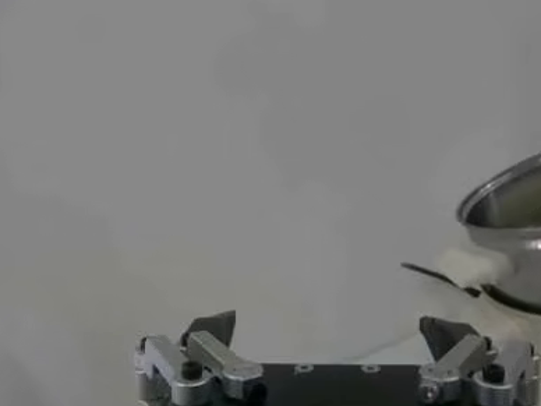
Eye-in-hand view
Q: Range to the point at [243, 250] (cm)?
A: I'd say 66.7 cm.
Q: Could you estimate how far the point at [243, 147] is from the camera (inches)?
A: It's 25.6 in away.
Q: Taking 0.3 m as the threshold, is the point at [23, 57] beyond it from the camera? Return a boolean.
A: True
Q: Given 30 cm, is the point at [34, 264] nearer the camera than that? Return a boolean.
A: False
